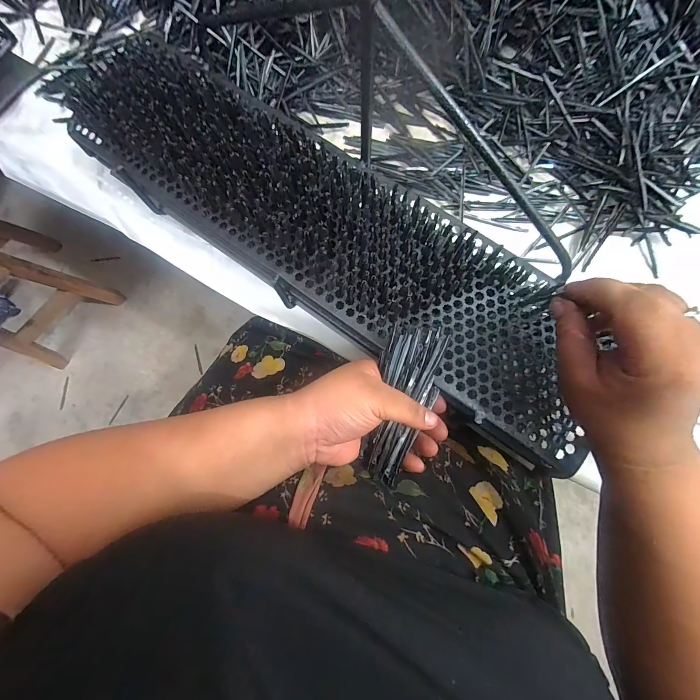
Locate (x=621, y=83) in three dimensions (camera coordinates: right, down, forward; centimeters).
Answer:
(31.6, -31.0, 37.0)

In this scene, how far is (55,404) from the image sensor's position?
852 millimetres

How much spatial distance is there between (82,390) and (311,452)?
94.1 cm

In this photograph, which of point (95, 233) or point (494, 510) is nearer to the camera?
point (494, 510)

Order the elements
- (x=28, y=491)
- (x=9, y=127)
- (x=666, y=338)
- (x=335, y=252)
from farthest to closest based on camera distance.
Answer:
1. (x=9, y=127)
2. (x=335, y=252)
3. (x=28, y=491)
4. (x=666, y=338)

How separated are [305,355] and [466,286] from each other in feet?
0.653

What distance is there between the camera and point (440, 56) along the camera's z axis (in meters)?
0.405

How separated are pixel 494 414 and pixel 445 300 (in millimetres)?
109

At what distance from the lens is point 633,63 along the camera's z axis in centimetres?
37.2

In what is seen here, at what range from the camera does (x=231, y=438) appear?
0.771 ft

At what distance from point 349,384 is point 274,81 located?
428 millimetres

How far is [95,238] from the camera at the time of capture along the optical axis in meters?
1.017

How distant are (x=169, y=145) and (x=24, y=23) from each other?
1.387 feet

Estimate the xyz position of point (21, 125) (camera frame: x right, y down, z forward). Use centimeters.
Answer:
(-42.9, -29.3, 41.5)

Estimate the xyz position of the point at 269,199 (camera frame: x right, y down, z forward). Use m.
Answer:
(-0.074, -0.137, 0.290)

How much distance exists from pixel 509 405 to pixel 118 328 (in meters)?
1.023

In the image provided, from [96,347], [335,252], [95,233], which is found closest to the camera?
[335,252]

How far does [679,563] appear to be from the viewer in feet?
0.649

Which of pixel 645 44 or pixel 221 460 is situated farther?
pixel 645 44

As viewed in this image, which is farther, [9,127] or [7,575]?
[9,127]

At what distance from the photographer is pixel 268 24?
0.403 meters

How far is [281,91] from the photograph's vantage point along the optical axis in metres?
0.417

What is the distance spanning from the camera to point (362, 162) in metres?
0.317
